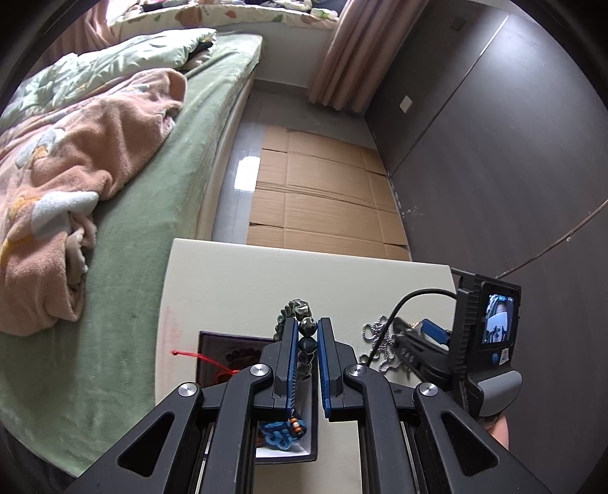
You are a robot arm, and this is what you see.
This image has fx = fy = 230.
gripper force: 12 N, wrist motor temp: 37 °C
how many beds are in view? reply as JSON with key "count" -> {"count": 1}
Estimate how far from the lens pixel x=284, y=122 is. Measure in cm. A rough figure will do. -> About 113 cm
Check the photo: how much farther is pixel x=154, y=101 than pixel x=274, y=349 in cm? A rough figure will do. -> About 19 cm
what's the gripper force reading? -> 12 N
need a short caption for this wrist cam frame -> Gripper holding beaded bracelet over box
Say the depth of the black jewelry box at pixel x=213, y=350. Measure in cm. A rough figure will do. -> About 18 cm
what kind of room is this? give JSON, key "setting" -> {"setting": "bedroom"}
